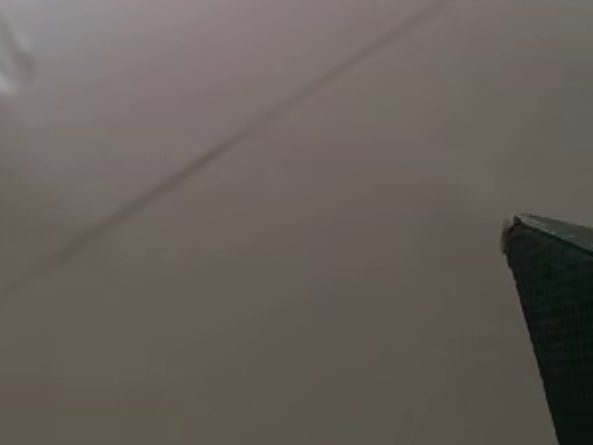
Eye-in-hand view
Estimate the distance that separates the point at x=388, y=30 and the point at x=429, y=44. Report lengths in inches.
around 0.9 in
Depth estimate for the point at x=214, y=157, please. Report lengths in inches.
around 12.8 in
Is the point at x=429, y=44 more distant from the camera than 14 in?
yes
